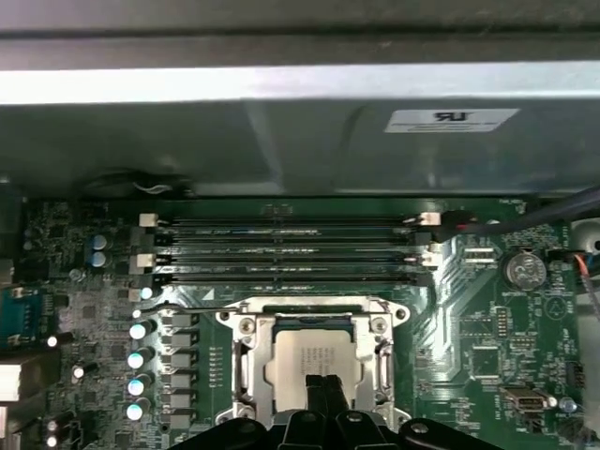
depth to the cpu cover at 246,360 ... 0.19m.
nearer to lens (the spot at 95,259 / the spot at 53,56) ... The spot at 53,56.
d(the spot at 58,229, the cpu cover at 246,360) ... 0.13m.
